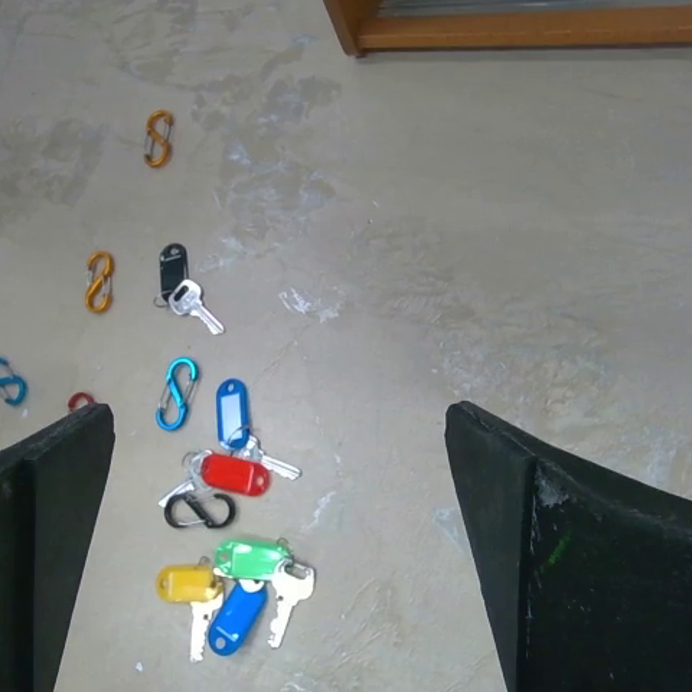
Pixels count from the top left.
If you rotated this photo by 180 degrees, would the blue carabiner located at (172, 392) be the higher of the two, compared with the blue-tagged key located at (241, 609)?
No.
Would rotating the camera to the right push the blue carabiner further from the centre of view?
Yes.
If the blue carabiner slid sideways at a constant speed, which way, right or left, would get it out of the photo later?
Right.
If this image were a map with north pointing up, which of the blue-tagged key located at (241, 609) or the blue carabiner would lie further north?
The blue carabiner.
